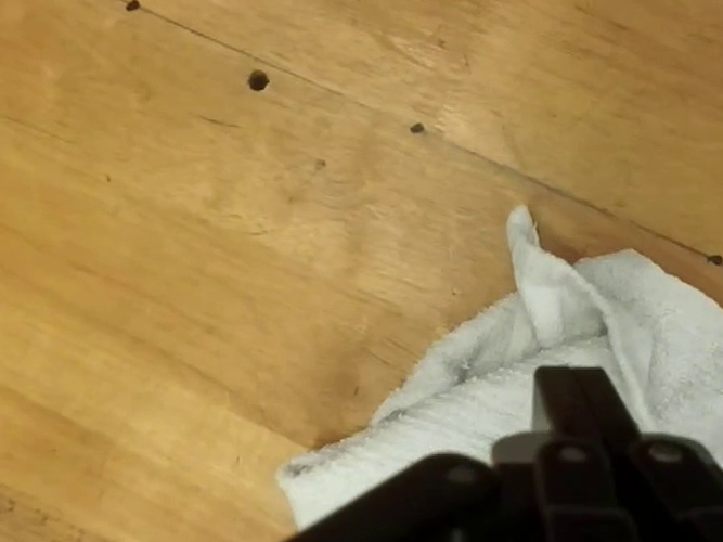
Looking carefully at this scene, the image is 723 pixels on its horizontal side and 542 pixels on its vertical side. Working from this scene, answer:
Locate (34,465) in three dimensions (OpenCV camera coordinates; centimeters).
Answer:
(-15.3, 9.2, 38.4)

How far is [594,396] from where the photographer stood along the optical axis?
14.7 cm

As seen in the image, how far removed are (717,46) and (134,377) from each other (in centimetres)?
30.2

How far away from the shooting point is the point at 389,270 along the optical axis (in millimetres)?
361

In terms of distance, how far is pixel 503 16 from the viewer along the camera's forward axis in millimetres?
358

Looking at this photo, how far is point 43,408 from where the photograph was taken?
1.264 feet

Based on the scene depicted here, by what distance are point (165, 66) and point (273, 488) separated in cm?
20.1

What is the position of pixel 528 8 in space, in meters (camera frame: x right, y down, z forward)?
(0.075, -0.117, 0.357)

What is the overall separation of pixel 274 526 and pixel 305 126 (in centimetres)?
18.4

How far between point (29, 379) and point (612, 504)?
34.0 centimetres

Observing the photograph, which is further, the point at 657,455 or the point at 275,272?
the point at 275,272

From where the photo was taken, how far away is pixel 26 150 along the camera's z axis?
393 mm

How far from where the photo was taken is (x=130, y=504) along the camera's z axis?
1.232 ft

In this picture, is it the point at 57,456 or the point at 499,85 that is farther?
the point at 57,456

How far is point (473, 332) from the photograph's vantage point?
13.67 inches

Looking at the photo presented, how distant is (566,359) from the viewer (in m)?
0.32

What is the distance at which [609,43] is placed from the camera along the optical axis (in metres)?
0.35

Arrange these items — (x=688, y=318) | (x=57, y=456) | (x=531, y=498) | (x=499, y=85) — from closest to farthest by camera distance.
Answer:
(x=531, y=498) → (x=688, y=318) → (x=499, y=85) → (x=57, y=456)

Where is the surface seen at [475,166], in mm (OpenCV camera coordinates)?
(51, -47, 357)

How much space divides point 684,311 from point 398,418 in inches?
5.20

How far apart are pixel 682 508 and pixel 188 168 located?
0.31 metres

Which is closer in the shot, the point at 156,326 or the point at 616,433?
the point at 616,433

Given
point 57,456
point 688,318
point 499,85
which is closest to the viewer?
point 688,318
